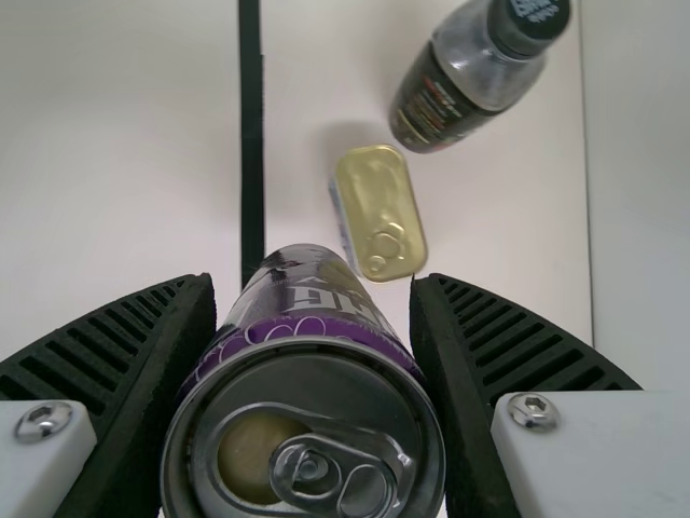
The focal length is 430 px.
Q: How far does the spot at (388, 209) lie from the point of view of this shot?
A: That's 314 millimeters.
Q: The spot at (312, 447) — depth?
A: Approximately 79 millimeters.
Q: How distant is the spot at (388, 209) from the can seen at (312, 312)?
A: My estimate is 233 millimeters.
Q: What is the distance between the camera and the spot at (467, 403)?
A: Looks like 73 millimeters.
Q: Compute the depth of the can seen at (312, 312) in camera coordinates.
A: Roughly 89 millimeters from the viewpoint.
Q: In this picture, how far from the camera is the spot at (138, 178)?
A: Roughly 327 millimeters.
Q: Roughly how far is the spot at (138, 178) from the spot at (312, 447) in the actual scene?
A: Somewhere around 308 millimeters.
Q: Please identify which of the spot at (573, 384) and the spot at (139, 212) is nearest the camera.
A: The spot at (573, 384).
